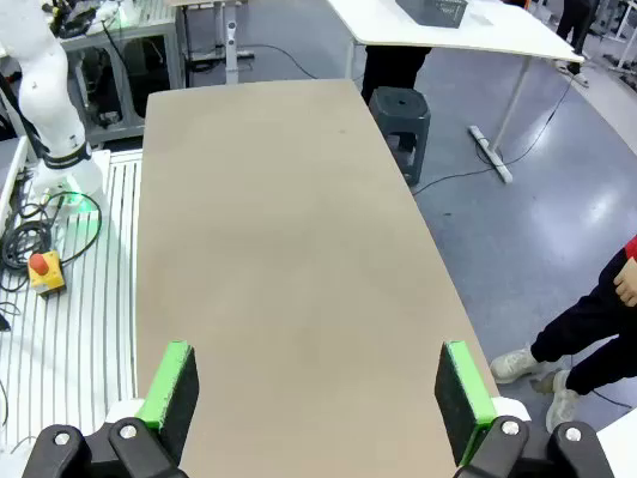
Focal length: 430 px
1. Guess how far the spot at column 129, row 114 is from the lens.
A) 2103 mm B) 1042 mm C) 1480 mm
A
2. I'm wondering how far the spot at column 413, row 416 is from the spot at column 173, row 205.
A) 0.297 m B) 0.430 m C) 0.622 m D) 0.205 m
C
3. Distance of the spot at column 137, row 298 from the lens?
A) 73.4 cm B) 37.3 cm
A
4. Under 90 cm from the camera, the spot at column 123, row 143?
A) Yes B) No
B
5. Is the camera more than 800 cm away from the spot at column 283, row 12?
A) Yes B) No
B
